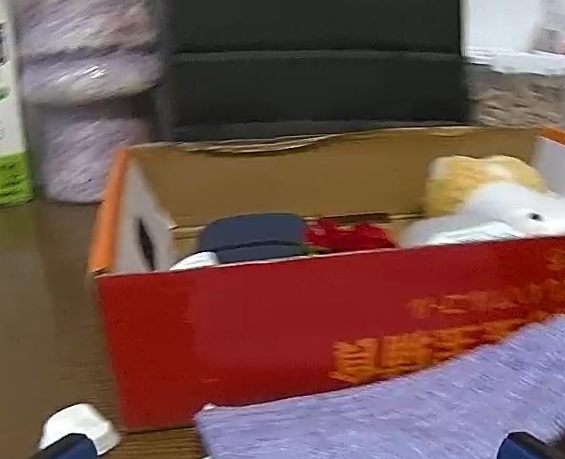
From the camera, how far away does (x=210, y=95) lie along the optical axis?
1.770 feet

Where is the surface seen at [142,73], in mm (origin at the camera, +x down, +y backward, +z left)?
(-140, -539, 124)

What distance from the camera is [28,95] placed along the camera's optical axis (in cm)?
52.7

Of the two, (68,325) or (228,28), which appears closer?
(68,325)

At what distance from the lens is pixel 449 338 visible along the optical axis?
255mm

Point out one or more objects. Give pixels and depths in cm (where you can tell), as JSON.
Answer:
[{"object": "white cap", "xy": [80, 427]}, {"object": "purple cloth pouch", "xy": [405, 436], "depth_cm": 18.4}]

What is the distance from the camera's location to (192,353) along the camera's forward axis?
23.6cm

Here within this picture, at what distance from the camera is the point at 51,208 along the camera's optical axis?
1.837ft

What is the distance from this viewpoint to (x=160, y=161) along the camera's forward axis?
1.438 ft

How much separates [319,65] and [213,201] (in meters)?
0.17

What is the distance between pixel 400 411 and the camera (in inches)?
7.92

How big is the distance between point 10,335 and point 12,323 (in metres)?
0.02

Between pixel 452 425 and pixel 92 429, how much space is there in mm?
141

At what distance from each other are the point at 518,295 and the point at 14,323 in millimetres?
277

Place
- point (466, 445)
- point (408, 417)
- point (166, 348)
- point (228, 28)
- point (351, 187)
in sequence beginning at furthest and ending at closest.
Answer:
point (228, 28) > point (351, 187) > point (166, 348) > point (408, 417) > point (466, 445)

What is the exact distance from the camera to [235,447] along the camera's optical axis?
0.617 feet

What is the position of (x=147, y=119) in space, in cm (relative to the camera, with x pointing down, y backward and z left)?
(-10.4, -57.7, 12.7)

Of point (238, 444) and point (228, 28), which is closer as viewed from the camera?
point (238, 444)
